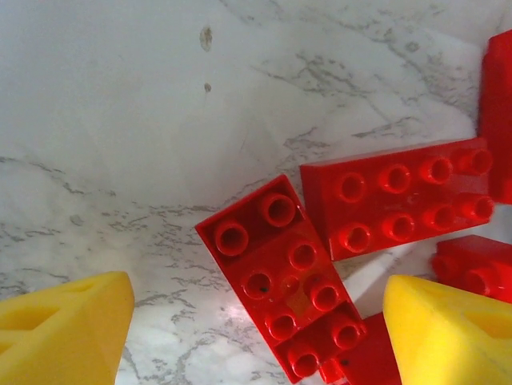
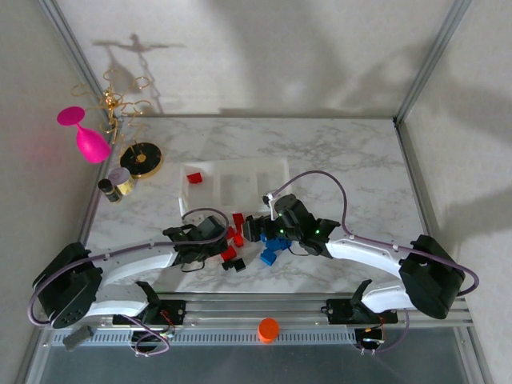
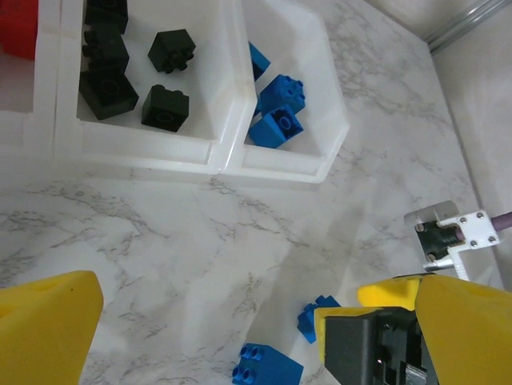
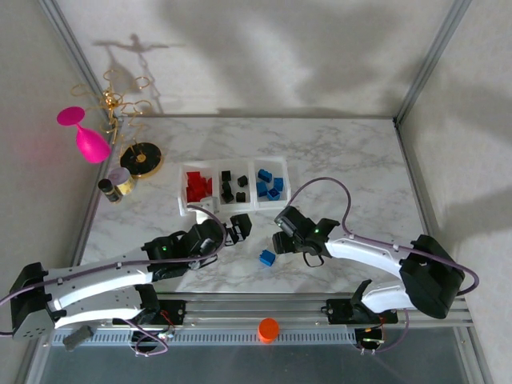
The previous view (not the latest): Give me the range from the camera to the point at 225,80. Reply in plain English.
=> 25.1 centimetres.
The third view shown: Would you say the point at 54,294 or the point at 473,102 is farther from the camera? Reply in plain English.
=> I'd go with the point at 473,102.
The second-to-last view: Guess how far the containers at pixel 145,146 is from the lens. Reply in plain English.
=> About 22.1 centimetres from the camera.
